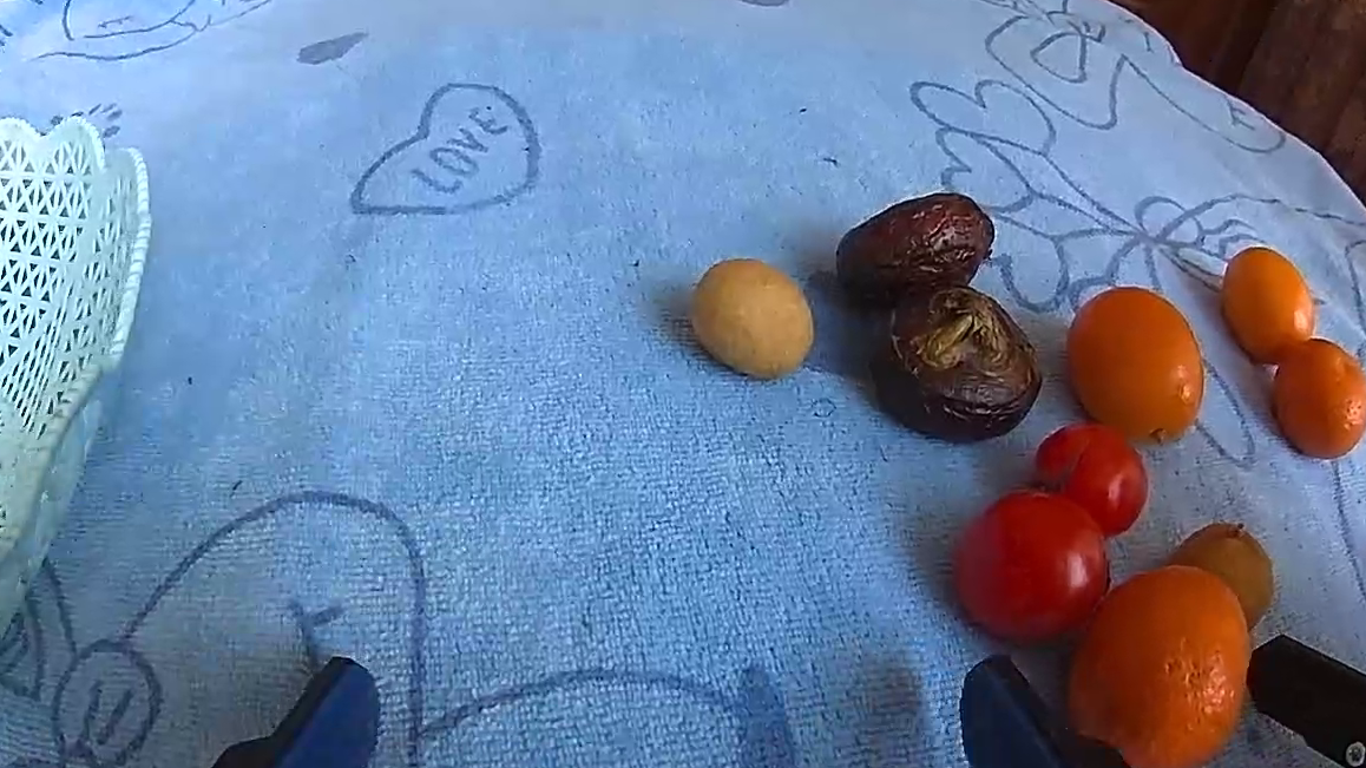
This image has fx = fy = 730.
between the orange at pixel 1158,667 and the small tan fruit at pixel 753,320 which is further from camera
the small tan fruit

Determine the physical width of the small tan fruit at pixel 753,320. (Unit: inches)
1.1 inches

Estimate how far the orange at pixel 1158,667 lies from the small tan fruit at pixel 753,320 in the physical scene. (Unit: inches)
4.1 inches

